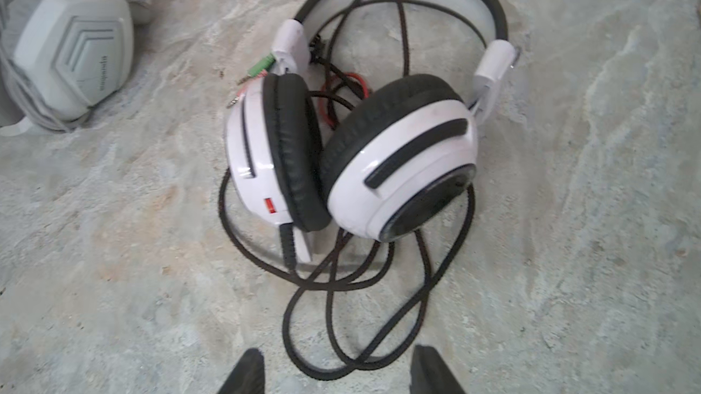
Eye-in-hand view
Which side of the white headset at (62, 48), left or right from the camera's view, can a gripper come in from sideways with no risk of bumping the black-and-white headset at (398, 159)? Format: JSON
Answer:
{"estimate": "left"}
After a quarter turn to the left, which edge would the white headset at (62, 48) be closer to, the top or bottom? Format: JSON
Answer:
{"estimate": "bottom"}
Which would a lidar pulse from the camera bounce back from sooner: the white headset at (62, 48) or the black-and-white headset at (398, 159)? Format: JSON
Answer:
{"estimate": "the black-and-white headset"}
